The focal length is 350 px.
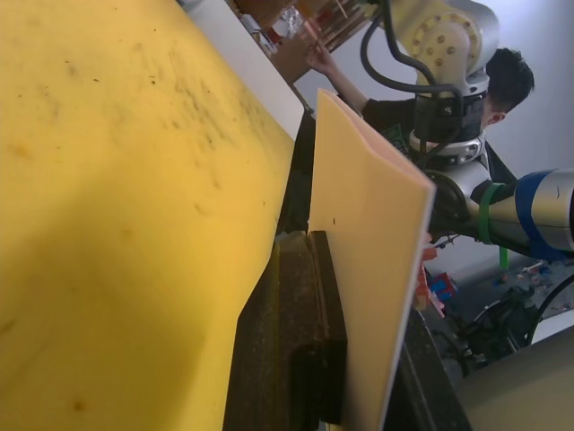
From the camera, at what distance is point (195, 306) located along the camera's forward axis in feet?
0.522

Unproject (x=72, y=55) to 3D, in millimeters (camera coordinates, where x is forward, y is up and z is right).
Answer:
(174, 79, -105)

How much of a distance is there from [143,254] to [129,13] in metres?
0.183

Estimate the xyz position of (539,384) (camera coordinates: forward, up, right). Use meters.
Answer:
(0.165, -0.080, 0.121)

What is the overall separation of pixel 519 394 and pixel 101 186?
217 millimetres

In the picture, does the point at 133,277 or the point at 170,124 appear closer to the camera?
the point at 133,277

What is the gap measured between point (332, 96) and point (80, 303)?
0.342ft

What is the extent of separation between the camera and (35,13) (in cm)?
16.7

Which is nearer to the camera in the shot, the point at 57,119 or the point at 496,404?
the point at 57,119

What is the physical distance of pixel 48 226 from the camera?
4.81 inches

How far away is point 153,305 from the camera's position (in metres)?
0.142

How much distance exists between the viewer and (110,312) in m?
0.125

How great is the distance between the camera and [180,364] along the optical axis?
0.454 feet

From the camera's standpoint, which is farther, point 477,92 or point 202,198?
point 477,92

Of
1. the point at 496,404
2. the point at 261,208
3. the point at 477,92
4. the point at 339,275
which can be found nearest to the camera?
the point at 339,275

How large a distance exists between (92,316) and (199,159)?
0.125m

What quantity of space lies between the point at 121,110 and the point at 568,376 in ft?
0.823

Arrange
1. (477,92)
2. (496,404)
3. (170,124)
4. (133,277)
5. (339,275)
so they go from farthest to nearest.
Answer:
(477,92) → (170,124) → (496,404) → (133,277) → (339,275)

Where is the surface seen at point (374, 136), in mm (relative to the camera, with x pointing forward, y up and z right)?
(61, 14, 16)

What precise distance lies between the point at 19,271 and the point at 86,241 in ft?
0.085

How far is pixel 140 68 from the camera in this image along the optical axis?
217 mm

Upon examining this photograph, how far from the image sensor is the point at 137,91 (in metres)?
0.204

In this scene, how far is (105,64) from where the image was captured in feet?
0.627
